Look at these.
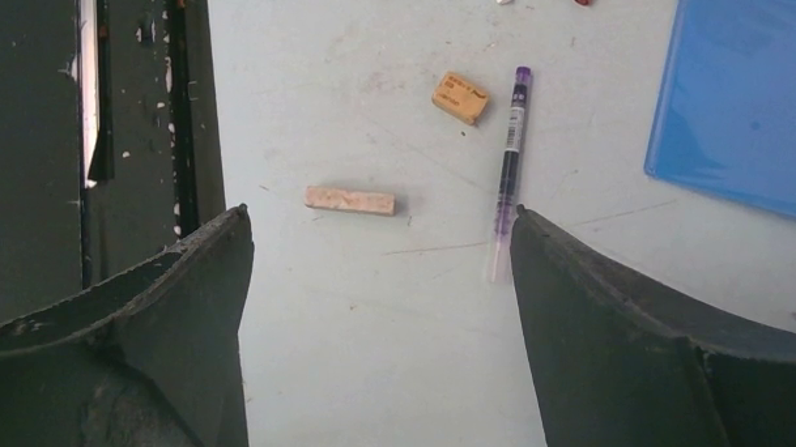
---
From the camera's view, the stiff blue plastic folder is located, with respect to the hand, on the right.
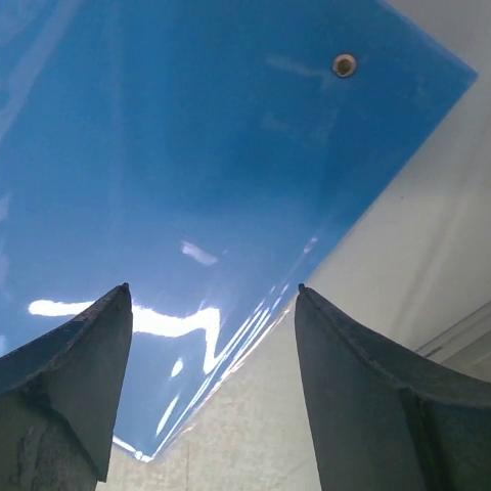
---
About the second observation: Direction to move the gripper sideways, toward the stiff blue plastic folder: left.
